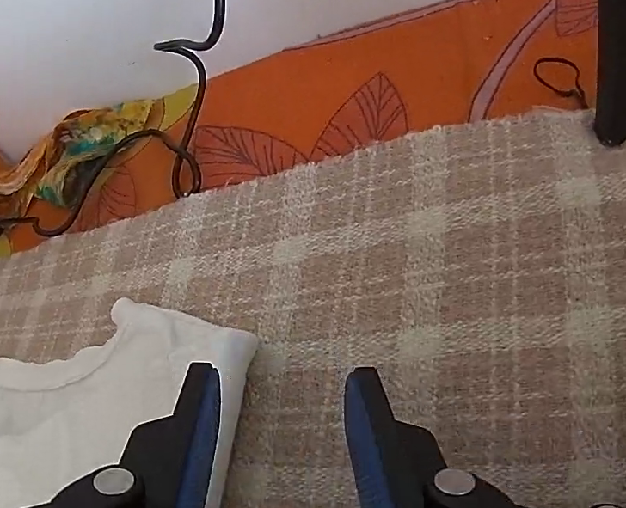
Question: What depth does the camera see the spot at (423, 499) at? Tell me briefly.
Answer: The distance from the camera to the spot at (423, 499) is 7.9 centimetres.

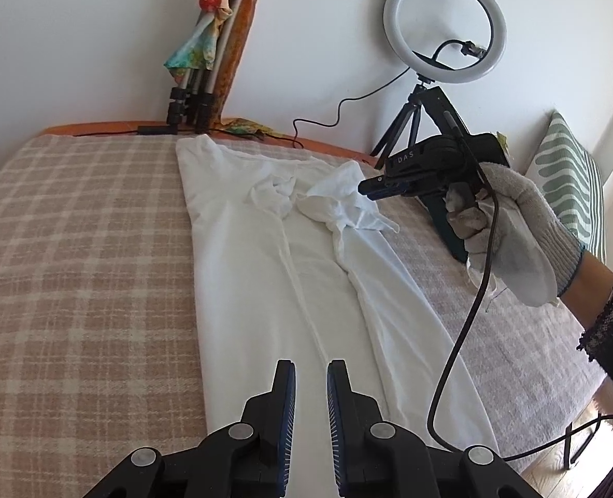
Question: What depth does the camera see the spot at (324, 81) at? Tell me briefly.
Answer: The distance from the camera to the spot at (324, 81) is 54.6 centimetres.

